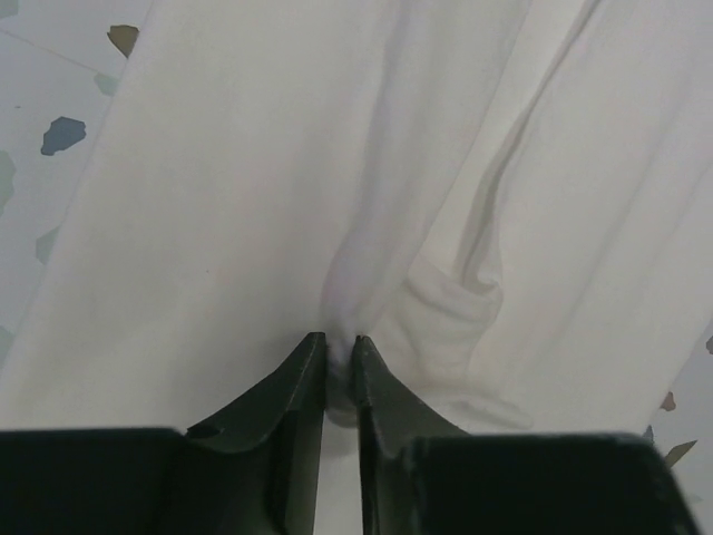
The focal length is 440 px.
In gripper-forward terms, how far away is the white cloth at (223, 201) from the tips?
35 mm

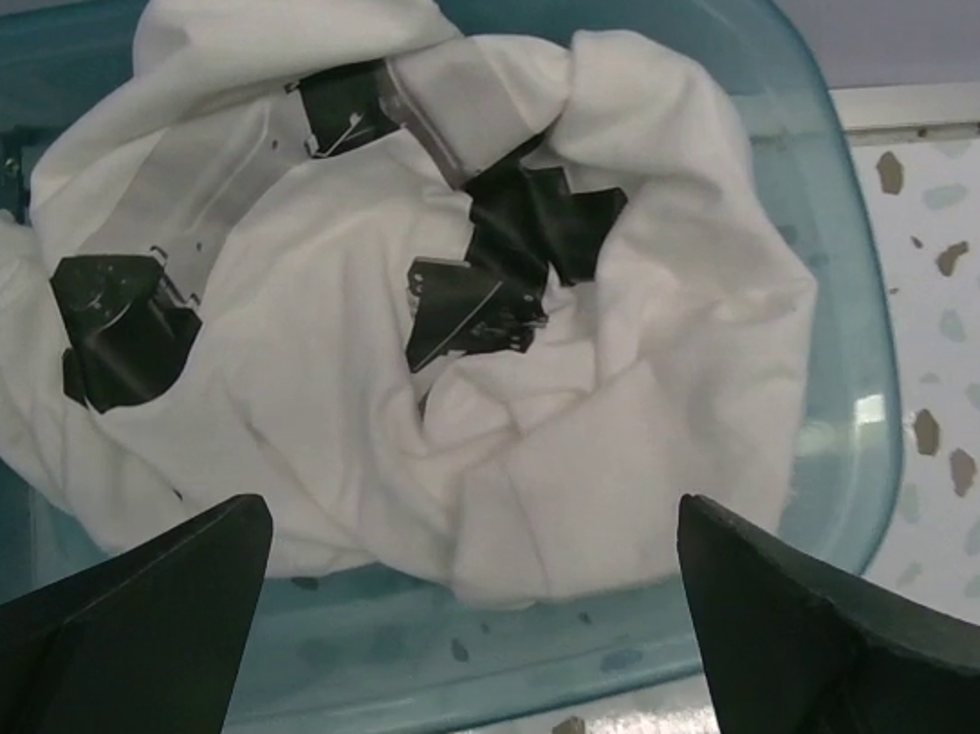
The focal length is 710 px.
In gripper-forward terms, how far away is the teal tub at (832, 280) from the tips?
105 mm

